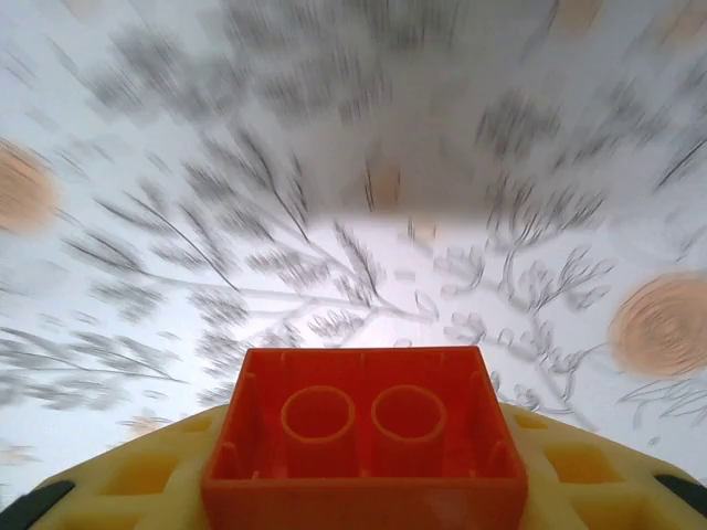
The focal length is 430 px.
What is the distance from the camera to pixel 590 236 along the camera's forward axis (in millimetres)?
132

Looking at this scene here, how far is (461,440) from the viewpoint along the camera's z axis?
7.4 cm

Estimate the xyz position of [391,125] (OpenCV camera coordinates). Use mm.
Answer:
(10, -40, 124)

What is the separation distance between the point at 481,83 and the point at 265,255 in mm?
82

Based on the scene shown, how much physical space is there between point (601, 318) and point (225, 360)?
129 mm

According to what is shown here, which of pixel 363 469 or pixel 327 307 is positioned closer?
pixel 363 469

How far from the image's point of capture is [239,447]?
71 mm

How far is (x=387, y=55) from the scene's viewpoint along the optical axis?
0.385ft

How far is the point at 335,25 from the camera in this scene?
11.6 cm

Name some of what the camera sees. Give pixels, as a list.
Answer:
- orange brick (362, 436)

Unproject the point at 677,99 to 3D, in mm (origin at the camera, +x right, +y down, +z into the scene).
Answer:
(89, -46, 118)

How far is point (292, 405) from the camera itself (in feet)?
0.239

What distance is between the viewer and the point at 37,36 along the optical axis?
12.0 cm

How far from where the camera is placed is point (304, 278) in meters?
0.141

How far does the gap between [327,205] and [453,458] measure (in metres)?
0.085

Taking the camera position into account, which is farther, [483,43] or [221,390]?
[221,390]

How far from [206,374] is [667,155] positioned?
16.5 cm

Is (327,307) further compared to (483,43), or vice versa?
(327,307)
